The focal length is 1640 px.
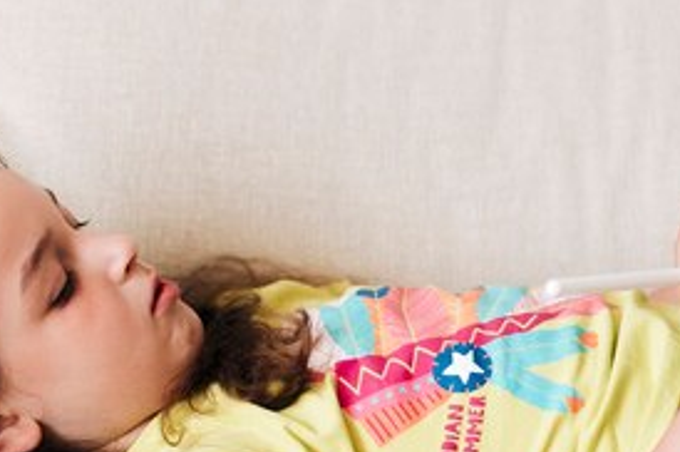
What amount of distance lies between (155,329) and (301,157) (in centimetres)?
27

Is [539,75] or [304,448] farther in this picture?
[539,75]

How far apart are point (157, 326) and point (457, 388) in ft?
0.76

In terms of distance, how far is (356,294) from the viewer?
1.36 meters

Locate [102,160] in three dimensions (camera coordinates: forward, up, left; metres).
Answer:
(1.44, 0.06, 0.21)

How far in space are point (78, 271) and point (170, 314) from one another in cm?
8

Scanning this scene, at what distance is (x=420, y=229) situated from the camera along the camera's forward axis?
1.44 metres

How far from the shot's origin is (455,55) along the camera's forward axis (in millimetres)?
1470

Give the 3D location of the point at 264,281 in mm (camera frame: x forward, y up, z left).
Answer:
(1428, -49, 66)

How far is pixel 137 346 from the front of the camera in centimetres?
123

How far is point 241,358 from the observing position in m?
1.28

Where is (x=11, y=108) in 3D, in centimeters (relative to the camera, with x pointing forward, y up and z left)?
(147, 11, 30)

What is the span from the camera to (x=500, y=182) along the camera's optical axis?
1.44 meters

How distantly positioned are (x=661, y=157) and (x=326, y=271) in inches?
12.0

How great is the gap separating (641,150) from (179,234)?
408 millimetres

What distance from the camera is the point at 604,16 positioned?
149 centimetres

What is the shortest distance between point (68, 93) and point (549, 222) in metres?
0.44

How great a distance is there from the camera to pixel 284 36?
1.48m

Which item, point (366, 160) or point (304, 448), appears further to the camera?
point (366, 160)

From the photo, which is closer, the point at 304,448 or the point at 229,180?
the point at 304,448

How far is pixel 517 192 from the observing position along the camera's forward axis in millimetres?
1442
